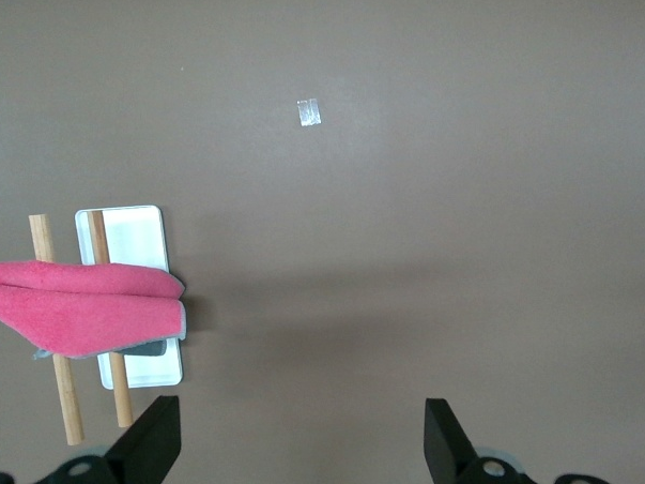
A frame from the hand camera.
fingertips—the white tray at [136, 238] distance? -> 44 cm
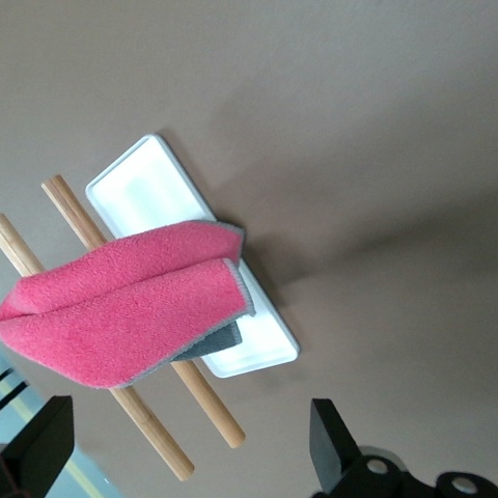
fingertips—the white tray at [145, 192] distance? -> 24 cm
